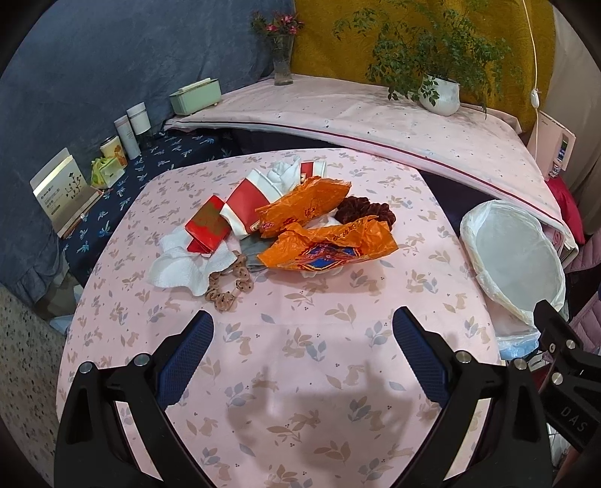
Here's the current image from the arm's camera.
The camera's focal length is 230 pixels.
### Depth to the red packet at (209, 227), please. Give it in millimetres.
roughly 309 mm

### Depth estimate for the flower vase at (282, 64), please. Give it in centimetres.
roughly 88.8 cm

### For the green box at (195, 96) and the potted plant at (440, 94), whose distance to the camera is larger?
the green box

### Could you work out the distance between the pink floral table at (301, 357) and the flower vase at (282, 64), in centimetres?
roughly 121.0 cm

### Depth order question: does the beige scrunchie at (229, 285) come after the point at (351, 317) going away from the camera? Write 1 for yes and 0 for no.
1

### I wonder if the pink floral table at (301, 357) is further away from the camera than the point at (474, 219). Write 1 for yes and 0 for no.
0

